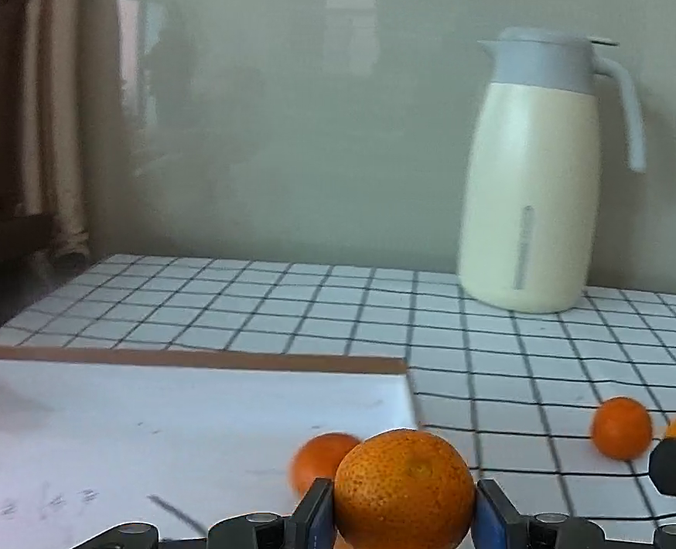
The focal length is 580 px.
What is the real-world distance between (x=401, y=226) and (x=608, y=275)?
25.3 cm

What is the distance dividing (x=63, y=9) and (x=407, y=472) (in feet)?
2.349

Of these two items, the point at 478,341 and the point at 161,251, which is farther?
the point at 161,251

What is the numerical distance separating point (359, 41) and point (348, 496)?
22.88 inches

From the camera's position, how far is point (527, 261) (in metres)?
0.509

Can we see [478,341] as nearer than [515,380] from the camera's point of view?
No

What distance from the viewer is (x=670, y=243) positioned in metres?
0.611

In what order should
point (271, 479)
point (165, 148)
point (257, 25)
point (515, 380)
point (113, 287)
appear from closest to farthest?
1. point (271, 479)
2. point (515, 380)
3. point (113, 287)
4. point (257, 25)
5. point (165, 148)

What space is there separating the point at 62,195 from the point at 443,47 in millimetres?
492

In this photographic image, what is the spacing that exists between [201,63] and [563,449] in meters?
0.575

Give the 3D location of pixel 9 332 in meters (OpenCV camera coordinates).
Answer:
(-0.302, 0.043, 0.466)

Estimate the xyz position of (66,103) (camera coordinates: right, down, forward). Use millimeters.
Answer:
(-345, -224, 652)

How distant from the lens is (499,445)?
0.325 m

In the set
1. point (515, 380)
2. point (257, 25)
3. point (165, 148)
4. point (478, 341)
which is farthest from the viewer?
point (165, 148)

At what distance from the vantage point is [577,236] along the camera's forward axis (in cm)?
51.2

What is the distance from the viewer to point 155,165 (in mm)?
692

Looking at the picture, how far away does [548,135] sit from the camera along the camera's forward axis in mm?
484

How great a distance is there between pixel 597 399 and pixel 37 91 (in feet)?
2.307

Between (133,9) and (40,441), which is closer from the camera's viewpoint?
(40,441)

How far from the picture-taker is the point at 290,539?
100mm

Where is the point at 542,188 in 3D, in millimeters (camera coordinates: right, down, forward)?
(181, -81, 493)

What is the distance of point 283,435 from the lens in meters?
0.325

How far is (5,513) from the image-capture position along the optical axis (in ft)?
0.809
